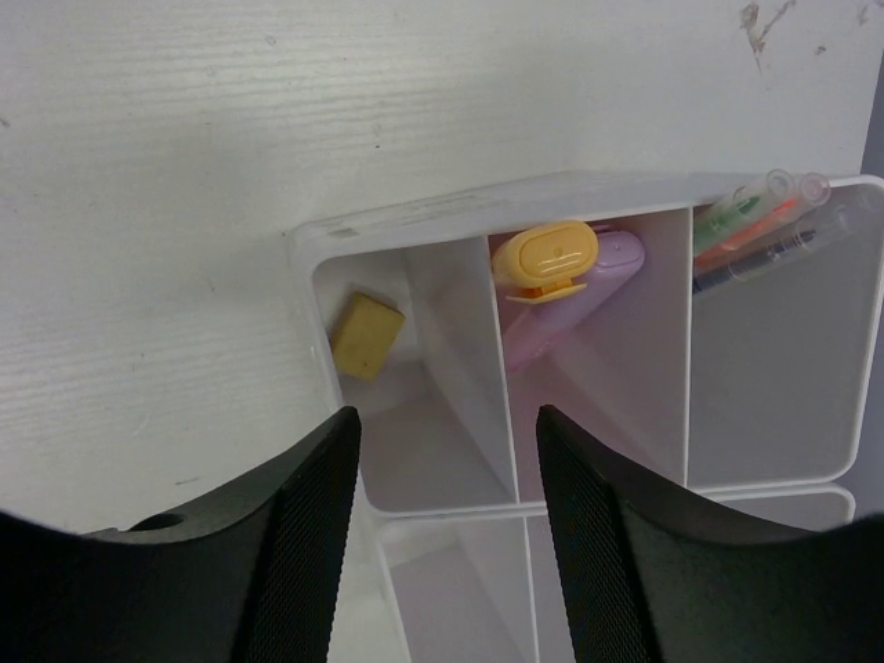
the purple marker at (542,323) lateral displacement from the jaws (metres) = right 0.033
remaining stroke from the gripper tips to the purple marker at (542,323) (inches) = 1.9
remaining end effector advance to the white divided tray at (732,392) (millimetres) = 34
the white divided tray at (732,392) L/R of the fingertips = right
